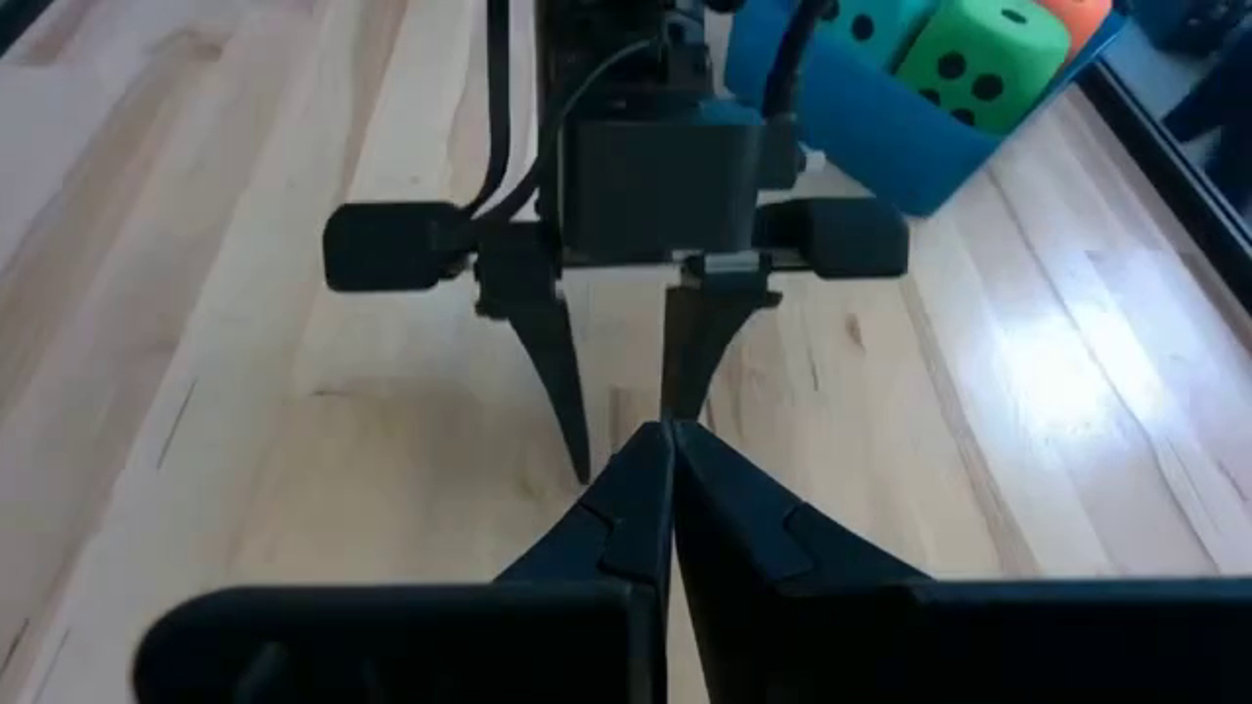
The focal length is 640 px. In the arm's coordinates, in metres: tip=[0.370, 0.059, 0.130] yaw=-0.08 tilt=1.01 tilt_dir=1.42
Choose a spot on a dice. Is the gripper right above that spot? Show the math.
Dice: at (988, 51)
Going straight down, the gripper lands at: (602, 645)
Error right in the image ≈ 0.213 m
Error up in the image ≈ 0.315 m
Image right, in the arm's axes = (cos(yaw), sin(yaw)) = (cos(-0.08), sin(-0.08)) = (0.997, -0.080)
Image up, in the arm's axes = (-sin(yaw), cos(yaw)) = (0.080, 0.997)
Move = error right × image right + error up × image up = 0.213 × (0.997, -0.080) + 0.315 × (0.080, 0.997) = (0.238, 0.297) m
Target = tip + move = (0.370, 0.059) + (0.238, 0.297) = (0.608, 0.356) m
Distance to move = √(0.238² + 0.297²) = 0.381 m
Lined up (within 0.02 m)? 0.381 ≥ 0.02, so no
